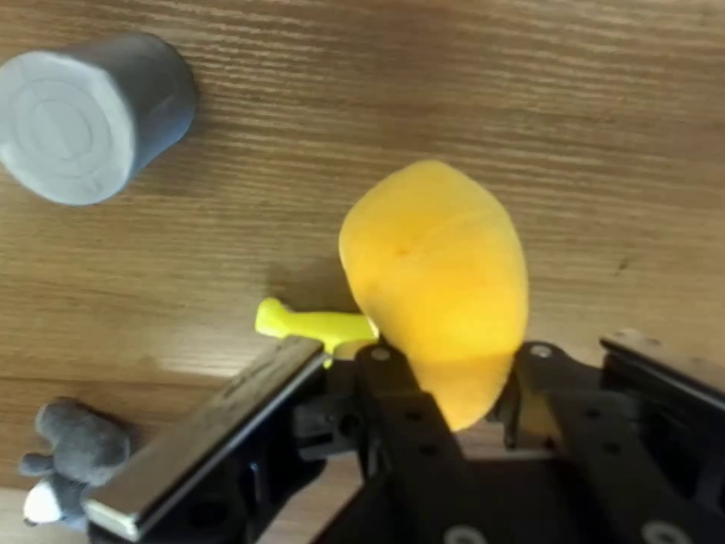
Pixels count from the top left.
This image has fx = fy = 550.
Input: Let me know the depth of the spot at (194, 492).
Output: 8.5 cm.
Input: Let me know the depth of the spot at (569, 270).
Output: 23.4 cm.
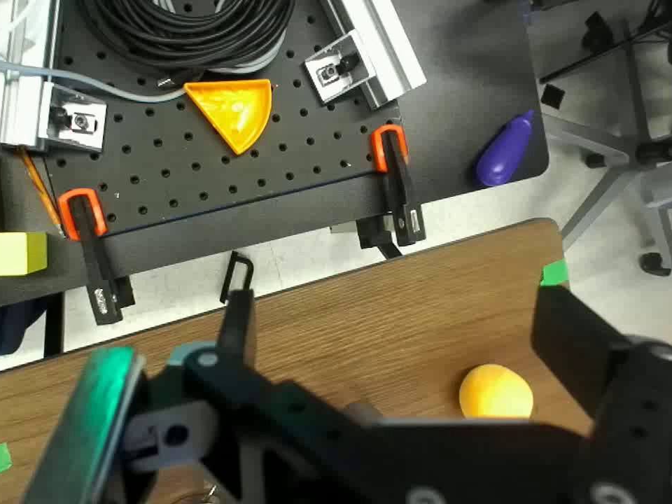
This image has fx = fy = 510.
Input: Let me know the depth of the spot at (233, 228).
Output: 47.2 cm.
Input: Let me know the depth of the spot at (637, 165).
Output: 137.4 cm.
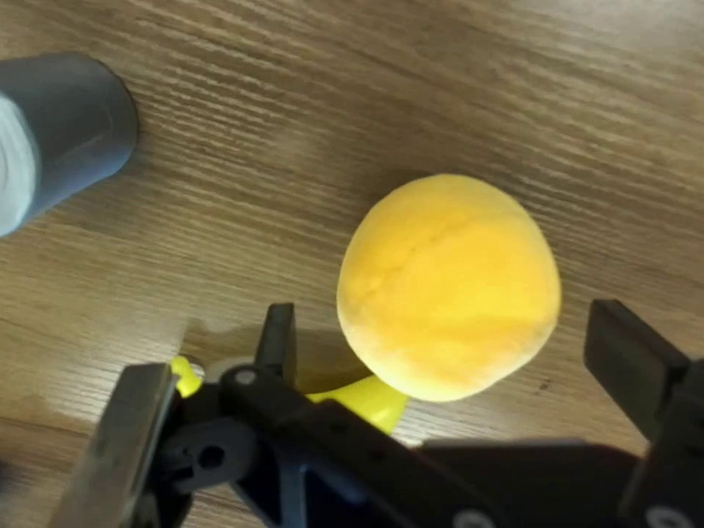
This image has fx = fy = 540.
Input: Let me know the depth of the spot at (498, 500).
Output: 8.1 cm.
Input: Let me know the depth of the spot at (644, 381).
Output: 13.1 cm.
